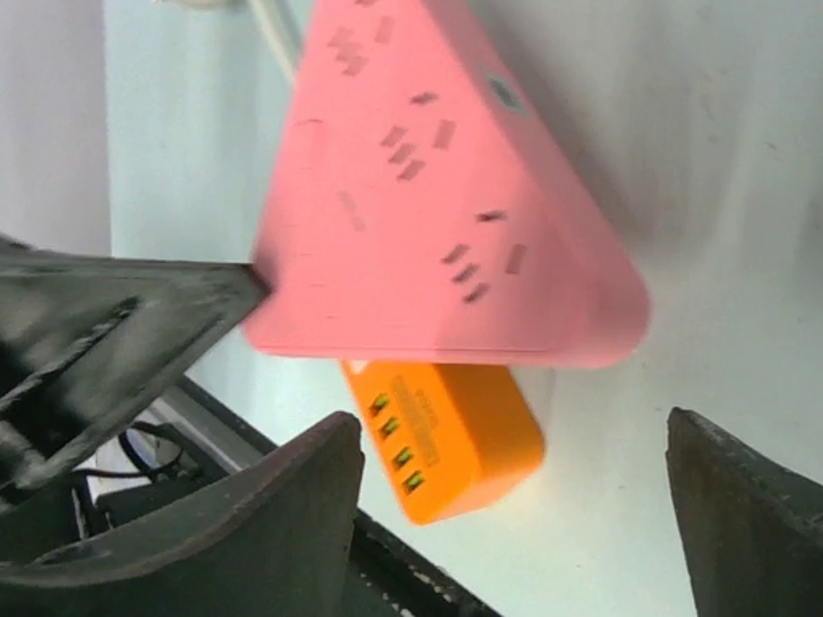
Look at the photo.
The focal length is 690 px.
**Question:** Left of the end effector or right of it, where's the orange socket block near <447, 416>?
**Answer:** Left

**Question:** what's the forward distance to the orange socket block near <447, 416> from the fingertips along the gripper's axis
**Answer:** Roughly 42 mm

